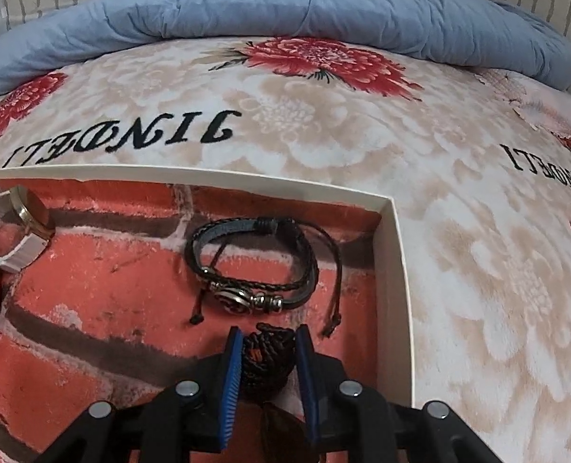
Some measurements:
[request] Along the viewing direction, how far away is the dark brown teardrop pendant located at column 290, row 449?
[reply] approx. 9.4 centimetres
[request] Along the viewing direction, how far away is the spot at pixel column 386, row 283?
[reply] approx. 14.1 centimetres
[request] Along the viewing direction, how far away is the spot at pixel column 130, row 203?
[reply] approx. 17.2 centimetres
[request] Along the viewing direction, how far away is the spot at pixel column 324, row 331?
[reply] approx. 13.6 centimetres
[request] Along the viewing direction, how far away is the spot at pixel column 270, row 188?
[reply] approx. 16.0 centimetres
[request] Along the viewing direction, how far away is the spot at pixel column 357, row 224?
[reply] approx. 16.8 centimetres
